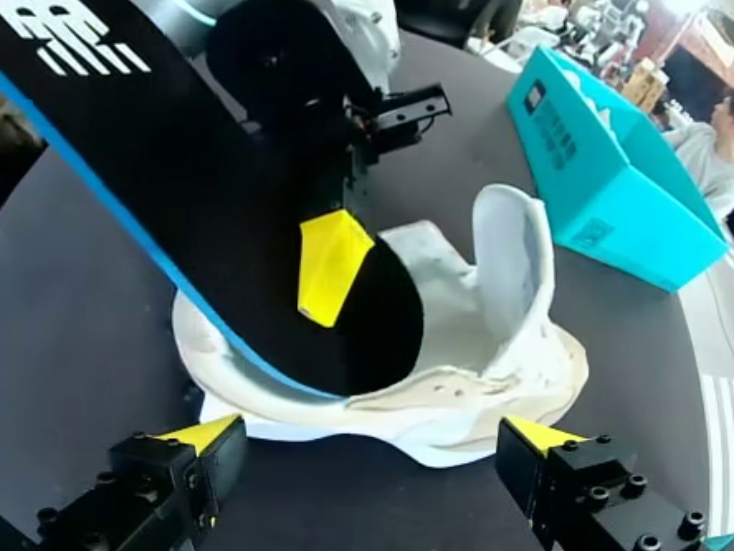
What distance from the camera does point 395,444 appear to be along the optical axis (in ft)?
0.647

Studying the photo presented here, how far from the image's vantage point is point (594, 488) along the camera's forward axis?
0.050m

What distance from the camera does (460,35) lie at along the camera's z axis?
53.63 inches

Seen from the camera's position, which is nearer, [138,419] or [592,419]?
[138,419]

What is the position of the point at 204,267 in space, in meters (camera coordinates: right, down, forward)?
(-0.044, -0.003, 0.087)

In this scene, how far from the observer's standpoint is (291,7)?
0.378 ft

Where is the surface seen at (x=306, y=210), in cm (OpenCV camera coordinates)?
(-2.4, -2.6, 13.5)

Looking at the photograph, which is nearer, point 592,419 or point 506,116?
point 592,419

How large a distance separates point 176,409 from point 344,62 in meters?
0.228

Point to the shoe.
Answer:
(483, 368)

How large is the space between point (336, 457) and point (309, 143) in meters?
0.190

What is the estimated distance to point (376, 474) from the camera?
205 millimetres

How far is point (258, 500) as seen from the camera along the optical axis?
7.02 inches

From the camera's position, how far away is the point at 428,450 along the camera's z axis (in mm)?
199

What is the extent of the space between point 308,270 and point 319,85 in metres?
0.095

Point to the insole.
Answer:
(202, 169)

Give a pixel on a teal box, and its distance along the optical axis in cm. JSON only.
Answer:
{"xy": [599, 169], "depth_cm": 30.4}

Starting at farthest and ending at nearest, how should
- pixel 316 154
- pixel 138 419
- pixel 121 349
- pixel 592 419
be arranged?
pixel 592 419 → pixel 121 349 → pixel 138 419 → pixel 316 154

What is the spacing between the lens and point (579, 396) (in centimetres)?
27.2

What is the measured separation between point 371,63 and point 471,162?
278 mm
